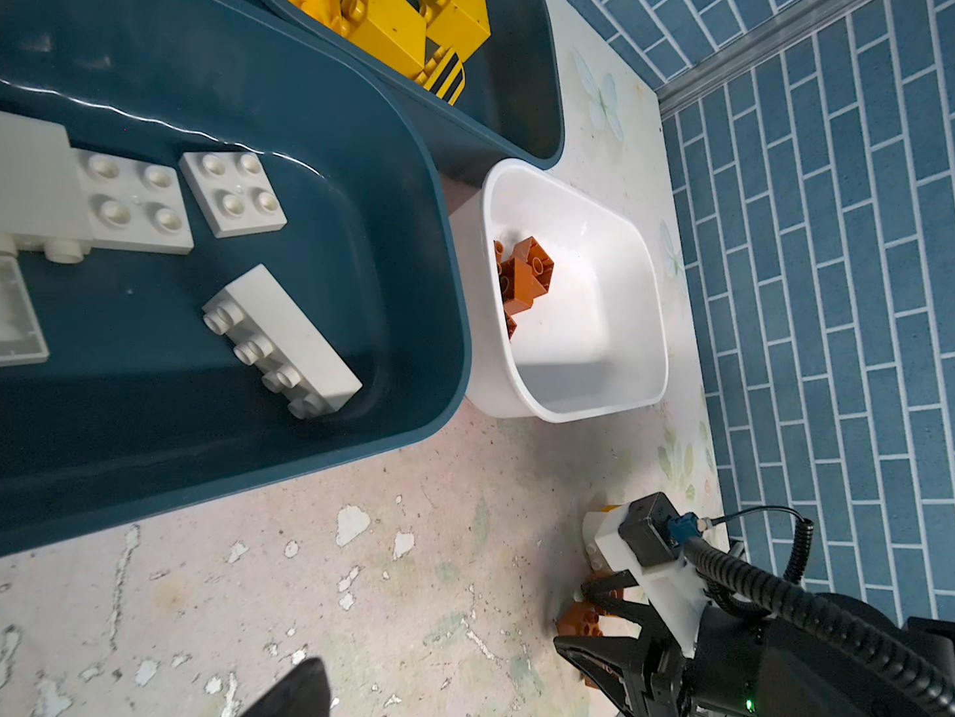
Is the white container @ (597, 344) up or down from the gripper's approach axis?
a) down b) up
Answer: a
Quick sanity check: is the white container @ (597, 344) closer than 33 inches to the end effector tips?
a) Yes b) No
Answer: a
